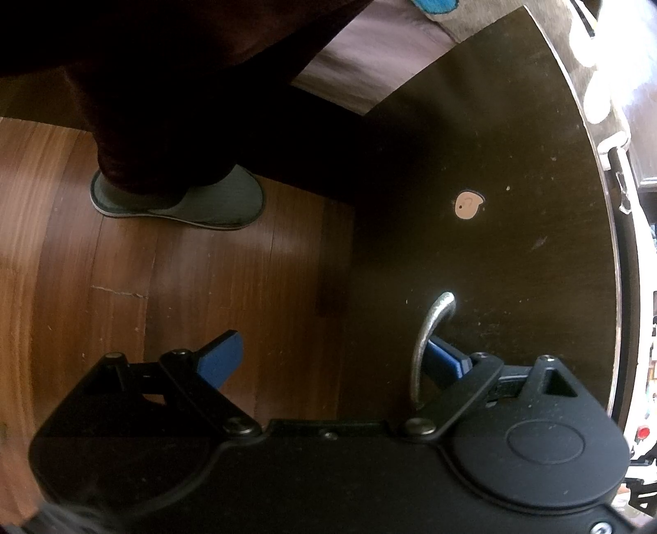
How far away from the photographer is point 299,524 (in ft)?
0.11

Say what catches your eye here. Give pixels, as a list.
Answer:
- wood floor (123,287)
- metal handle (428,322)
- dark drawer (492,163)
